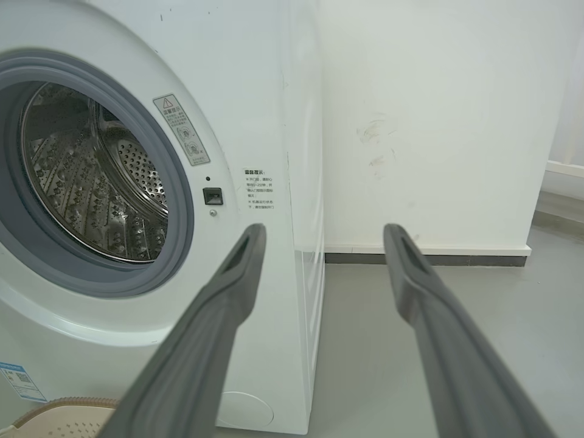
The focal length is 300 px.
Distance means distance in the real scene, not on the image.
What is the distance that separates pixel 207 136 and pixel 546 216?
1474 mm

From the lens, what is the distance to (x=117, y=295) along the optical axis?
1.602 ft

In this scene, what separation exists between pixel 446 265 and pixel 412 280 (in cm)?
106.5

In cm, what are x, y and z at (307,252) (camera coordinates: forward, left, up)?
(49.1, -2.6, -5.3)

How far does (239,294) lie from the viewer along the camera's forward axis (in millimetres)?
87

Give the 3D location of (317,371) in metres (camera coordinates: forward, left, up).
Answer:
(0.695, -0.059, -0.355)

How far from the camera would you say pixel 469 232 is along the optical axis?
945 mm

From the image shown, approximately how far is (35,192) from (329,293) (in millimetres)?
746

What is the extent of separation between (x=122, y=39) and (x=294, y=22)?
0.593 ft

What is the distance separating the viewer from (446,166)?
34.55 inches

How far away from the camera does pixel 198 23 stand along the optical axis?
11.28 inches

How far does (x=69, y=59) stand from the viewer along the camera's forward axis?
34.3cm

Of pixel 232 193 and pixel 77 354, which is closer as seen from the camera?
pixel 232 193

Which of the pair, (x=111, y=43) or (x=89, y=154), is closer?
(x=111, y=43)

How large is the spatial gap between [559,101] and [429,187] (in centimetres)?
41.5

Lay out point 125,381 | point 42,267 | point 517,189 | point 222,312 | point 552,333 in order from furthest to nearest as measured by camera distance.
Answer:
point 517,189, point 552,333, point 125,381, point 42,267, point 222,312

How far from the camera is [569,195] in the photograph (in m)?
1.285

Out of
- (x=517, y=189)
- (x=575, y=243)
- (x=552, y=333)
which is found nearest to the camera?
(x=552, y=333)

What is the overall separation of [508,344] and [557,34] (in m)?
0.812

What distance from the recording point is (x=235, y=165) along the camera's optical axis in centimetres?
34.0

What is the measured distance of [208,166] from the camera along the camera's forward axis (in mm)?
368

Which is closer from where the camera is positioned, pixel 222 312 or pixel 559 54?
pixel 222 312

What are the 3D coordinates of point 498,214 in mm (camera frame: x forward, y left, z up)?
(904, -663, 15)
